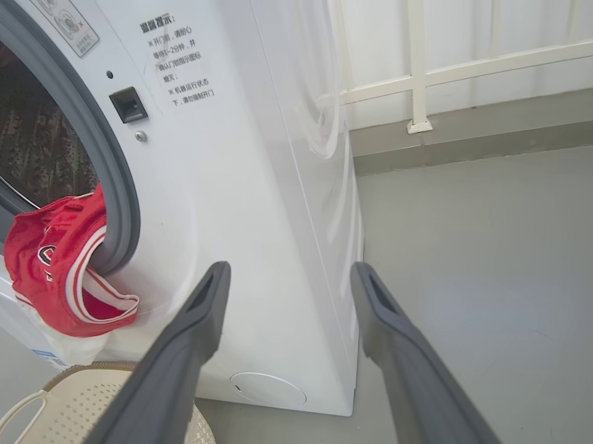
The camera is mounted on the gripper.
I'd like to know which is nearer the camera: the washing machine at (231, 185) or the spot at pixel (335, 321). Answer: the washing machine at (231, 185)
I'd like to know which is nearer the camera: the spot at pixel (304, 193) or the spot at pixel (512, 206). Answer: the spot at pixel (304, 193)
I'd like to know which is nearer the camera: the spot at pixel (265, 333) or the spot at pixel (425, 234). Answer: the spot at pixel (265, 333)
